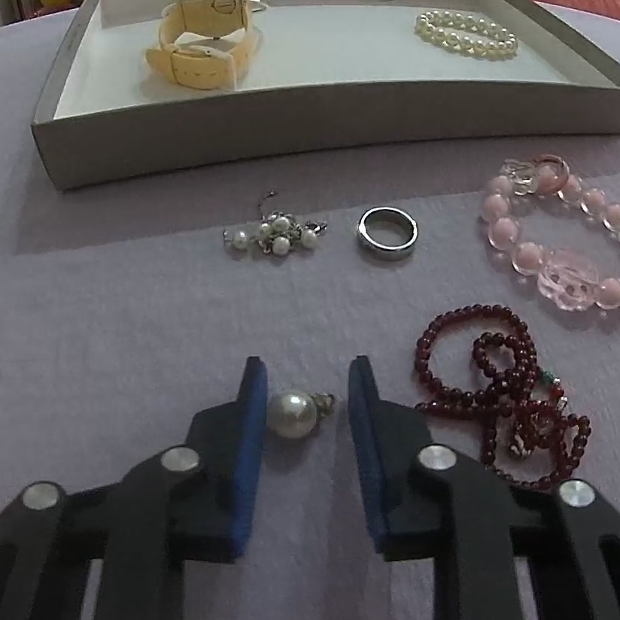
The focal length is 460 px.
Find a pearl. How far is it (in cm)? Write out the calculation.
Location: (291, 411)
Edge pixels: (292, 390), (292, 439)
Size in the image = 439 - 390 = 49 px
Physical size: about 1.3 cm
Distance from the camera = focal length * physical size / size in the image = 460 * 1.3 / 49 = 12.2 cm
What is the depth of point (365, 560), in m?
0.10
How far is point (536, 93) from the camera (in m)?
0.20
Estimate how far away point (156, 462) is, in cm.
7.3
